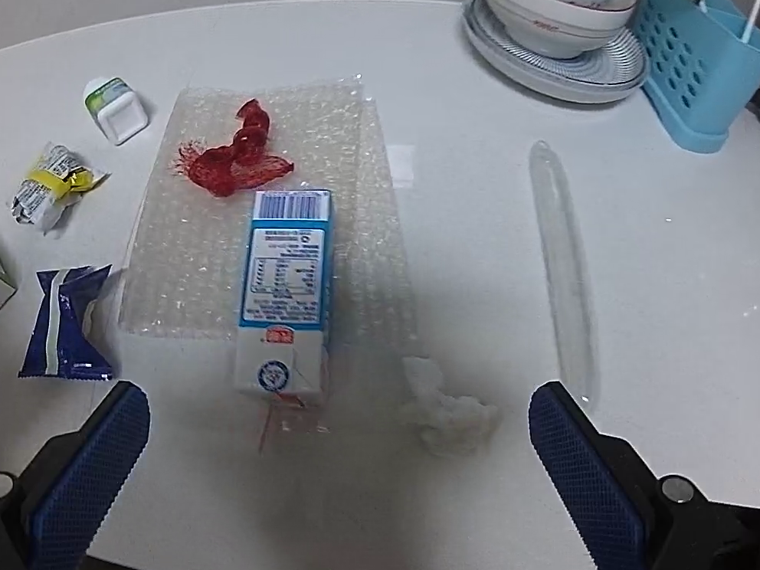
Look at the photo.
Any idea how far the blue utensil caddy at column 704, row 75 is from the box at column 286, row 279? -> 39.1cm
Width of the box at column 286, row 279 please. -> 4.3cm
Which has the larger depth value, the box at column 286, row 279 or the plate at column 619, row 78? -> the plate
